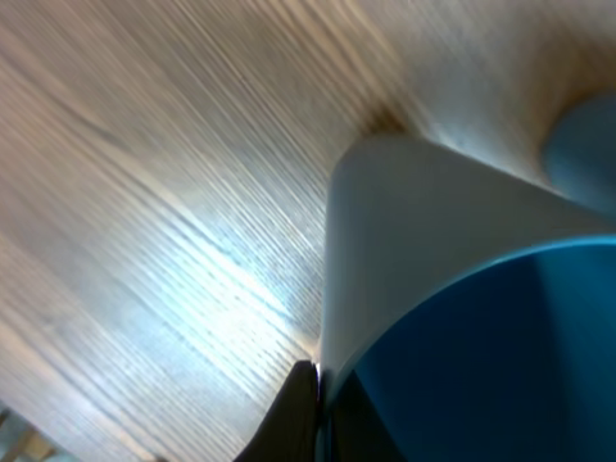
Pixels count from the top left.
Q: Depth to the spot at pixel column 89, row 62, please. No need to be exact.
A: 0.26 metres
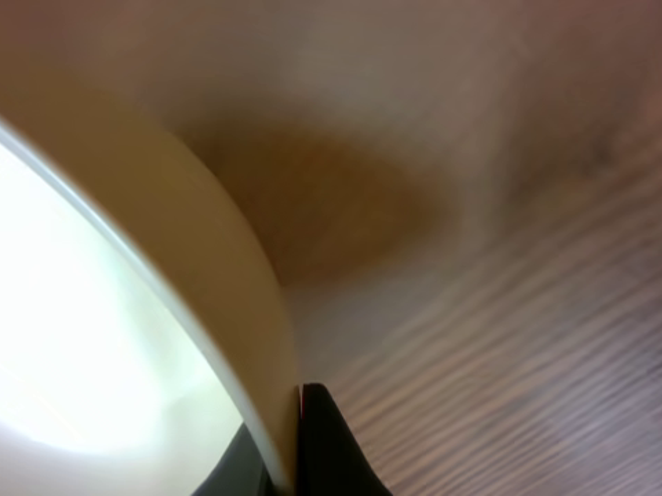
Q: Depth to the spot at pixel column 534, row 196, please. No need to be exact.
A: 0.22 metres
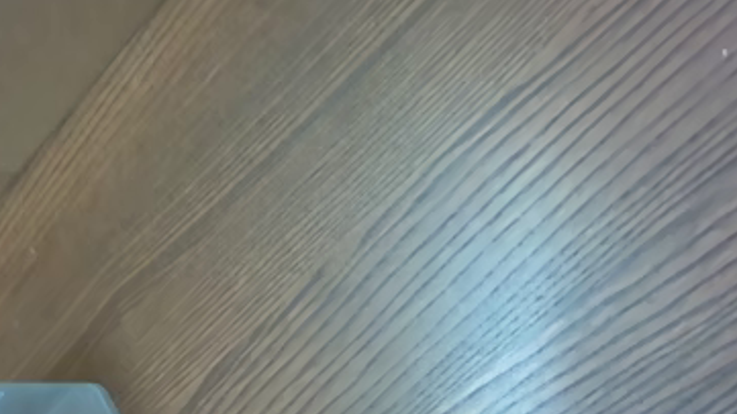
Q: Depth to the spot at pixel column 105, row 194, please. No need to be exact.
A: 0.52 metres
